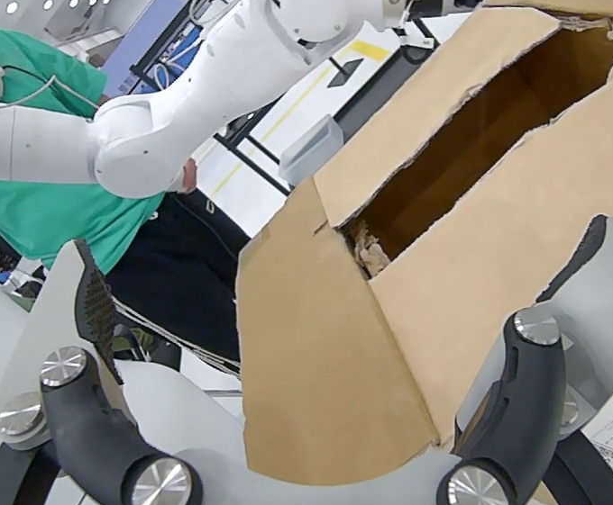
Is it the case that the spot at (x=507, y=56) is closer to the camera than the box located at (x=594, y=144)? No.
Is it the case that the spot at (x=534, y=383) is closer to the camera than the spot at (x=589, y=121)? Yes.
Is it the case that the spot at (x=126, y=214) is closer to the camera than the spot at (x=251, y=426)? No.
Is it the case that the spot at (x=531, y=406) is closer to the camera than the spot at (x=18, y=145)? Yes.
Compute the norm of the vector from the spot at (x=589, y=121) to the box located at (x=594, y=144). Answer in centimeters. The direct distance between the spot at (x=589, y=121) and the box located at (x=594, y=144) works out to 1.8 cm.
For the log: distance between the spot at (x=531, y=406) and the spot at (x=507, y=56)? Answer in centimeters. Taking depth into account, the spot at (x=531, y=406) and the spot at (x=507, y=56) are 30.4 cm apart.
